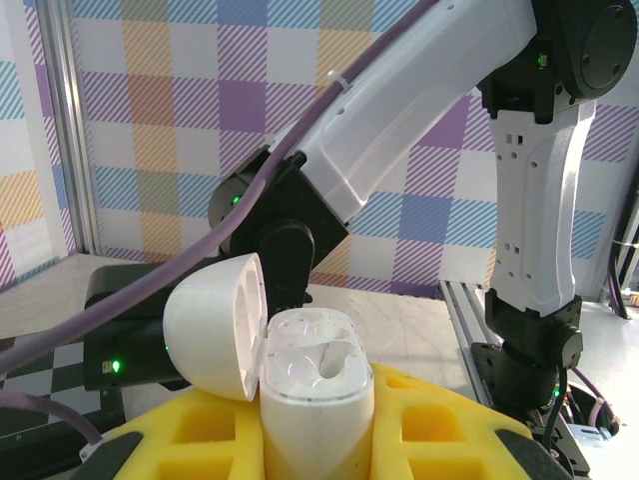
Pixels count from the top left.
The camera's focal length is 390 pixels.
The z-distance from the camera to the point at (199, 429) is 72 millimeters.
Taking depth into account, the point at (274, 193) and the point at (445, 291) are 588 millimeters apart.
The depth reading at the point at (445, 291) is 721 millimeters.
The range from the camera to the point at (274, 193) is 209 millimeters.
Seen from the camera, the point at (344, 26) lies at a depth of 644 millimeters.
